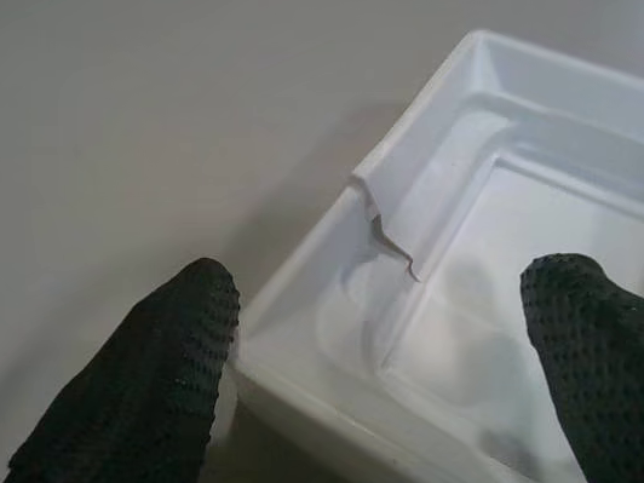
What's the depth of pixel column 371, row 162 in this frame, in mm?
around 142 mm
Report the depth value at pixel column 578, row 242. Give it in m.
around 0.158 m
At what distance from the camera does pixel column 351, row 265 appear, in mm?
around 147 mm
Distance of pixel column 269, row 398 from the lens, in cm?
around 10.1 cm
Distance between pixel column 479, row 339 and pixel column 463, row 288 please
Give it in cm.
around 1.7 cm
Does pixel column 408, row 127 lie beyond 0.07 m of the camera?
yes
